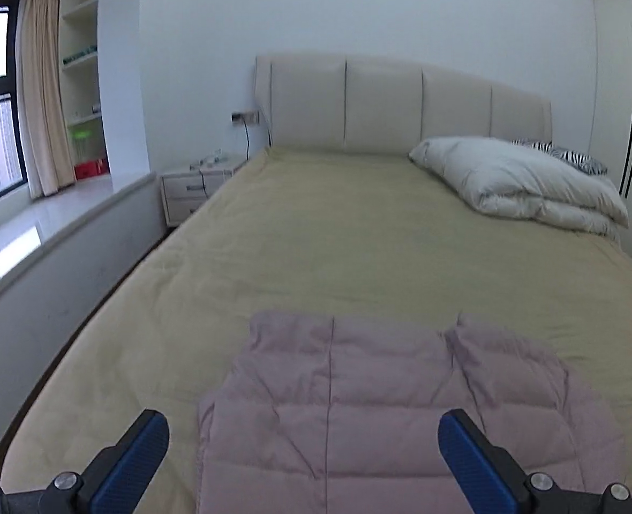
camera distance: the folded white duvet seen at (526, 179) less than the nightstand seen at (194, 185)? Yes
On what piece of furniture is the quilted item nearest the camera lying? It is lying on a bed with a yellowish-beige cover.
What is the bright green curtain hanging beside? The curtain is beige, not bright green, and it hangs beside a window.
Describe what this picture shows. A pale pink quilted garment is spread out on a large bed with a padded headboard and a bunched-up white duvet, with two gripper fingers at the bottom edge.
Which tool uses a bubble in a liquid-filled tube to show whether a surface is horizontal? A spirit level does that.
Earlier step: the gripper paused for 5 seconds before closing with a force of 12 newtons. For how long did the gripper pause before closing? 5 seconds
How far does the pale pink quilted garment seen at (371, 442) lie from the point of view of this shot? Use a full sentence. Along the camera's viewing axis, the pale pink quilted garment seen at (371, 442) is 25.7 centimetres out.
